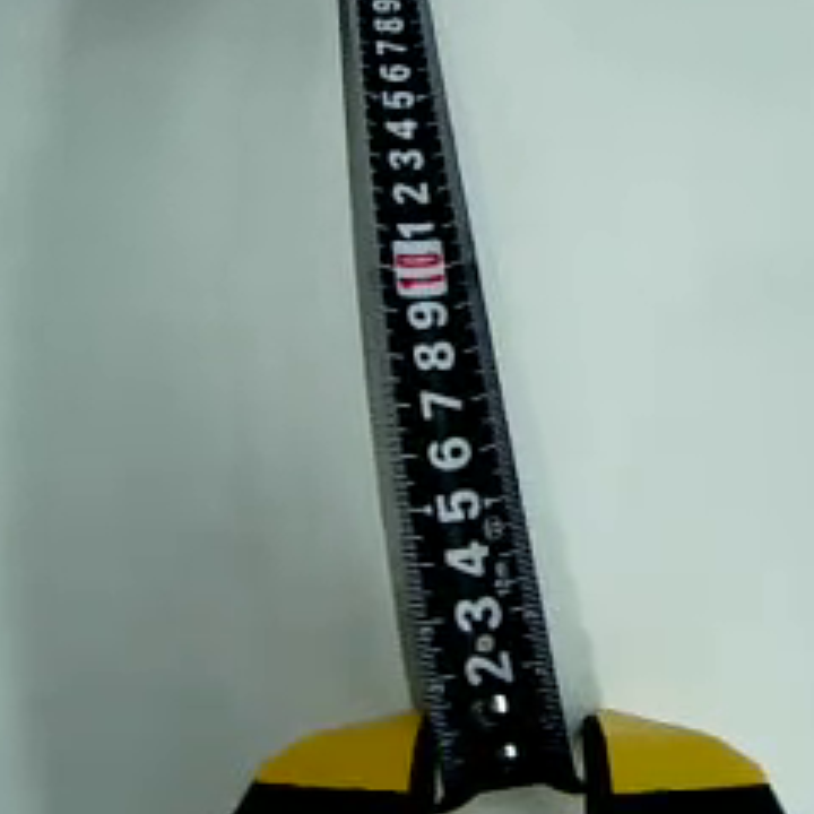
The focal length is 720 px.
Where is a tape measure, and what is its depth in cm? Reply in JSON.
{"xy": [462, 568], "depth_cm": 12.1}
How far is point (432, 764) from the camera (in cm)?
9.5
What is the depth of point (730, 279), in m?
0.158
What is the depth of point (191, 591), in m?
0.133
